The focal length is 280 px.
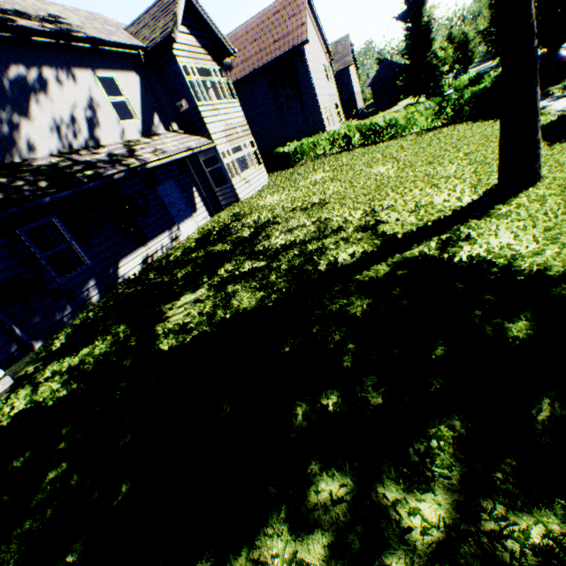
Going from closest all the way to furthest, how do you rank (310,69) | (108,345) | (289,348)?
(289,348), (108,345), (310,69)

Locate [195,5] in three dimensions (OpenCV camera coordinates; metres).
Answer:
(-3.80, -12.09, 12.34)

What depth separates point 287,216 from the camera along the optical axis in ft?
31.7

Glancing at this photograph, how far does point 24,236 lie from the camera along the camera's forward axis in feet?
23.0

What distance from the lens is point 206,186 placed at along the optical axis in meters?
13.7

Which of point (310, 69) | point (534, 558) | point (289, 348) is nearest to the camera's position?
point (534, 558)

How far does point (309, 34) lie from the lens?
22.8 m

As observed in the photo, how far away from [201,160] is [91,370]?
11327mm

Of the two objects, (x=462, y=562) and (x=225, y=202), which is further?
(x=225, y=202)

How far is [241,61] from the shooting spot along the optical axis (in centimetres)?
2305

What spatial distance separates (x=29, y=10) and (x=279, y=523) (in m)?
16.5

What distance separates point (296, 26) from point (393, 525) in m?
28.0

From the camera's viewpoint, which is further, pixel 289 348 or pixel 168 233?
pixel 168 233

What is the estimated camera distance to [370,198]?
897 centimetres

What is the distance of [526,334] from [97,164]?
10.3m

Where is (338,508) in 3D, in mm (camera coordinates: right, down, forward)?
(446, 1817, 2285)

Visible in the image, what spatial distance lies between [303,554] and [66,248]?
926 cm

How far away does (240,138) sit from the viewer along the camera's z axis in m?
15.0

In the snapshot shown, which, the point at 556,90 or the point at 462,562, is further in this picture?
the point at 556,90

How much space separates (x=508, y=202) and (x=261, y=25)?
2665cm

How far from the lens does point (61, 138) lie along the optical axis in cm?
816

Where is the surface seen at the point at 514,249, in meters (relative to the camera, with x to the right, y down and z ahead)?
(3.85, -0.55, 4.71)

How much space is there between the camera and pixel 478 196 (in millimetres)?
7109
